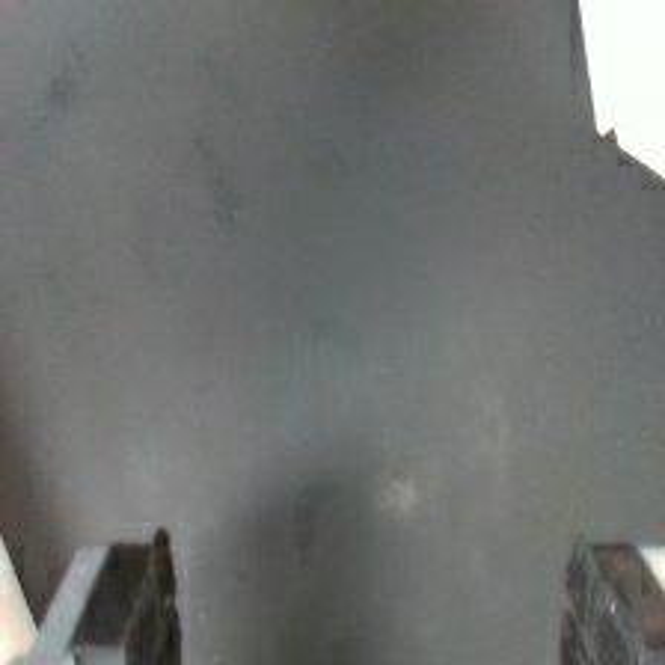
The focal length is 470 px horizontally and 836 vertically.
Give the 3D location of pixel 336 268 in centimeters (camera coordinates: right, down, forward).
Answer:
(0.0, -1.0, 13.9)

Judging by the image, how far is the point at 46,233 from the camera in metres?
0.13

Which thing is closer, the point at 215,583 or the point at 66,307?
the point at 66,307

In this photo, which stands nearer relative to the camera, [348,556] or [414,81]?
[414,81]

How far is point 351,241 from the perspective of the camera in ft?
0.45

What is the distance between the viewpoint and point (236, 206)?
13.3 cm

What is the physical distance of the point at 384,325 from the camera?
144mm

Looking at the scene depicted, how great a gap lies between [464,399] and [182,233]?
0.09 m

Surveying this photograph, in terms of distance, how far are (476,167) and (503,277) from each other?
0.02 m

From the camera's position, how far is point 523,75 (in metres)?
0.13

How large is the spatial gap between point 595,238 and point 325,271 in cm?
8.1

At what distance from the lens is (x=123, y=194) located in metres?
0.13

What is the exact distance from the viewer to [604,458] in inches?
6.32

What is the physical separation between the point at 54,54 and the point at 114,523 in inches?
3.28

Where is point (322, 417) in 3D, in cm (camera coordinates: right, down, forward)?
(-0.5, 1.6, 15.0)

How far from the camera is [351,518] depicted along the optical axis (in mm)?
160

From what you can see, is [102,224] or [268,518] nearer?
[102,224]

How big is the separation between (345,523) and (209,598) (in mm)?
50

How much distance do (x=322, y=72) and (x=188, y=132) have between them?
0.122ft

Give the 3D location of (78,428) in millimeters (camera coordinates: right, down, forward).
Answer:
(-80, 18, 146)

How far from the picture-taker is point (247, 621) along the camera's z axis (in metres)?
0.17
